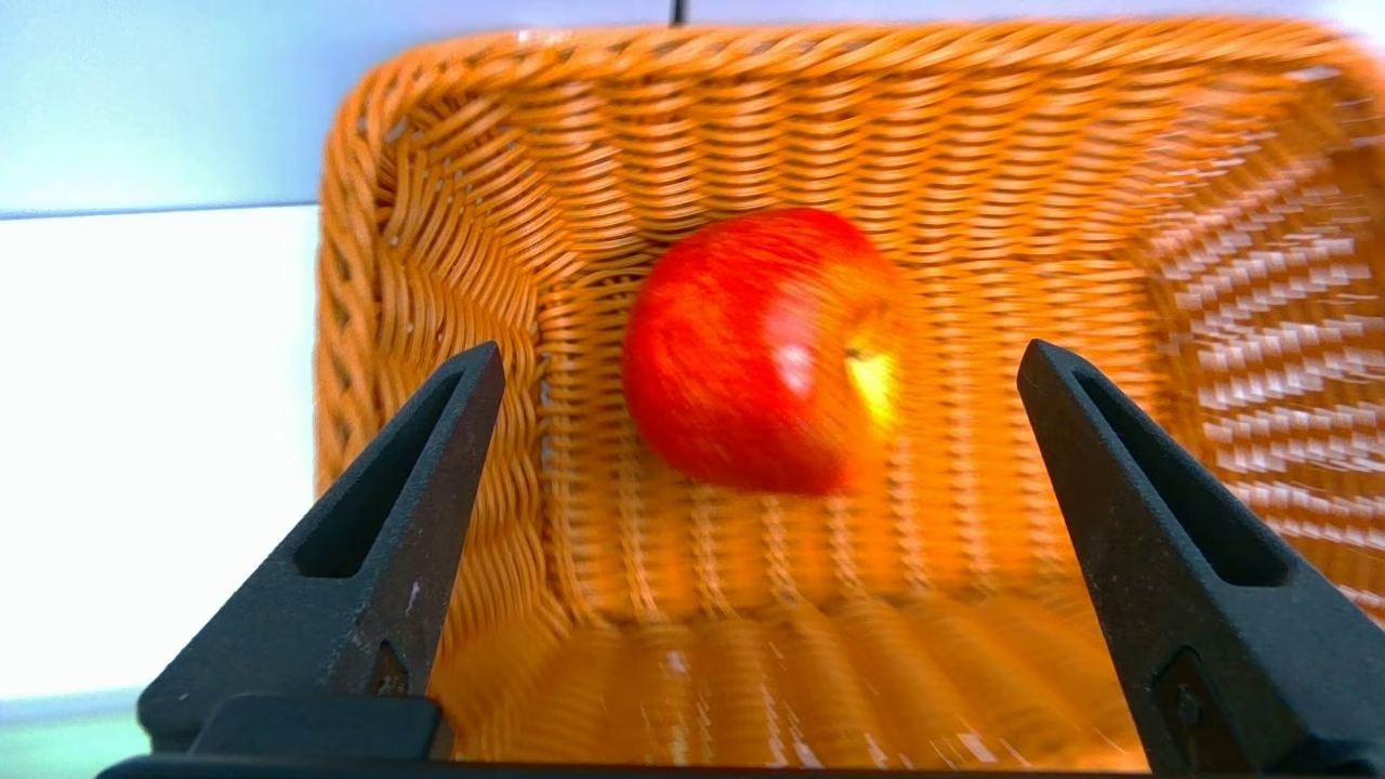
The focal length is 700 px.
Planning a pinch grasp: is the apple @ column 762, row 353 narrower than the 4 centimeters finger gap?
No.
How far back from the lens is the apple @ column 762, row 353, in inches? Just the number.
6.6
